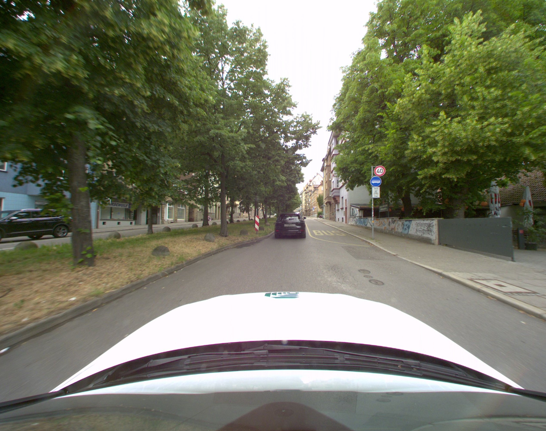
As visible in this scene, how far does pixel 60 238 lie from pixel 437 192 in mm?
21205

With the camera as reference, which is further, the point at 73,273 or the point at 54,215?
the point at 54,215

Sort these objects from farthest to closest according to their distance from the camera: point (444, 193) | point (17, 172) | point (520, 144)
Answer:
point (444, 193) → point (520, 144) → point (17, 172)

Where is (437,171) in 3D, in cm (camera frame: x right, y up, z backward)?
(725, 192, -901)

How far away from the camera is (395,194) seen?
57.7 feet

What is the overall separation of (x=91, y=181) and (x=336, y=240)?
10690mm

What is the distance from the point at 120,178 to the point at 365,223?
19.8 metres

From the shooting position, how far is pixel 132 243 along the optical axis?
27.3ft

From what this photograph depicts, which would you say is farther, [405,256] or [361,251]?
[361,251]

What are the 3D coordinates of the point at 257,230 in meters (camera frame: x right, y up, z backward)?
(-1.00, -1.00, -14.36)

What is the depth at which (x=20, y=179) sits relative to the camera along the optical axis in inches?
181

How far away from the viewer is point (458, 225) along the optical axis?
8.15m

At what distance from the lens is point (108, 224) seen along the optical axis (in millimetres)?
21111

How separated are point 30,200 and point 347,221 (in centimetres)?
2954

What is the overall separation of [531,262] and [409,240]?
5.05 metres

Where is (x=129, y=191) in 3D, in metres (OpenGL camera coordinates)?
(-3.97, 0.66, -5.97)

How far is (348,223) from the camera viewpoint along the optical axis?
89.5 ft

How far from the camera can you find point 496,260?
20.2ft

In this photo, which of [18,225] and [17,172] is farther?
[18,225]

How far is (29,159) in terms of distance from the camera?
3500mm

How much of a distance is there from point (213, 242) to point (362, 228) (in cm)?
1480

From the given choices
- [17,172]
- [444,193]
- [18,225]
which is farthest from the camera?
[18,225]

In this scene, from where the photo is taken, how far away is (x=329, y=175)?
42586 mm
